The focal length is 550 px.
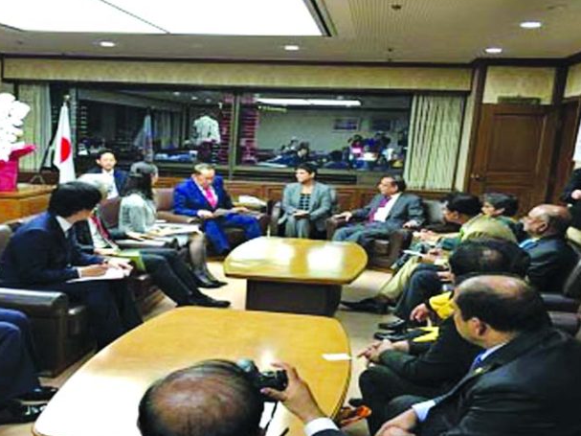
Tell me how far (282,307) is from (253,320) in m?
1.14

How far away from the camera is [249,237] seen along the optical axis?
5.75m

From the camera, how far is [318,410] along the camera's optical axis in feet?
3.99

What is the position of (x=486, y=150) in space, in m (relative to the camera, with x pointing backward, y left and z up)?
(-6.75, -2.32, 0.80)

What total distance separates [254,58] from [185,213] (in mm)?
2713

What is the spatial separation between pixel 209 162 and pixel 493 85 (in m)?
3.85

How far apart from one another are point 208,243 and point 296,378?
436cm

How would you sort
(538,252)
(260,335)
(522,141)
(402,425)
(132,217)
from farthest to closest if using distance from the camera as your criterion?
(522,141)
(132,217)
(538,252)
(260,335)
(402,425)

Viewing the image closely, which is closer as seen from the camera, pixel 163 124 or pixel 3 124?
pixel 3 124

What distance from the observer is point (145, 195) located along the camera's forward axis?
431 cm

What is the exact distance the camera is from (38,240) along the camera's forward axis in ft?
8.91

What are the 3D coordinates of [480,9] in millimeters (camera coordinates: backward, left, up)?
(-4041, -1341, 1486)

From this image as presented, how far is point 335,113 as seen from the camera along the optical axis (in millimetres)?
7842

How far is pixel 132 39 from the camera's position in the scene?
233 inches

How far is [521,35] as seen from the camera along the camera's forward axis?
505 cm

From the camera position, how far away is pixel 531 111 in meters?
6.58

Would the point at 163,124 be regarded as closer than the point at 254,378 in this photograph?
No

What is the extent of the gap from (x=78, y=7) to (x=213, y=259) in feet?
8.77

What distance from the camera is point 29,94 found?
759cm

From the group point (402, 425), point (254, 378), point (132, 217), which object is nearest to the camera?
point (254, 378)

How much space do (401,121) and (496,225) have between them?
179 inches

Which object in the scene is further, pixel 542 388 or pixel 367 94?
pixel 367 94

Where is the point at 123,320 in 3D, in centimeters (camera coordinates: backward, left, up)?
(-319, 99, -61)
